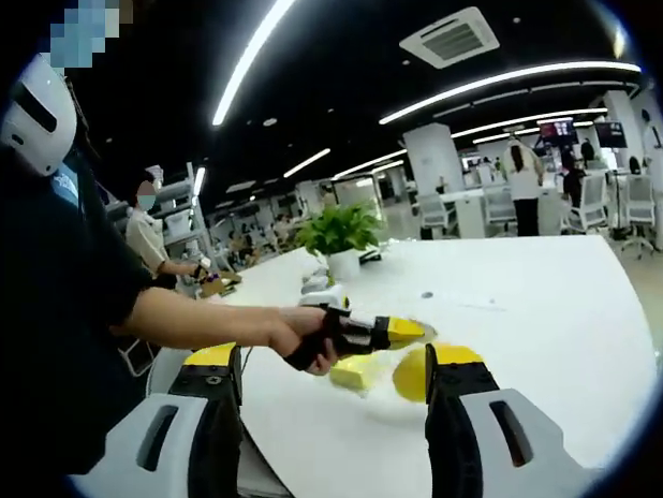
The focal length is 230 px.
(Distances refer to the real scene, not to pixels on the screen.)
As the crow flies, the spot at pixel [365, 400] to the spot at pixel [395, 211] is 5.74 metres.
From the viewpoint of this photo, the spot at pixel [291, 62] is 1.97 metres away.
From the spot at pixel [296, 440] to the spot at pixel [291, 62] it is 3.05 metres.
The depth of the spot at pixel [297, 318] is 0.29 metres.
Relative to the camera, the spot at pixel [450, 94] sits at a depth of 2.82 metres.
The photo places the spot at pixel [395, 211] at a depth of 5.71 metres.
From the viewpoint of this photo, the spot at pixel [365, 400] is 0.33 metres away.
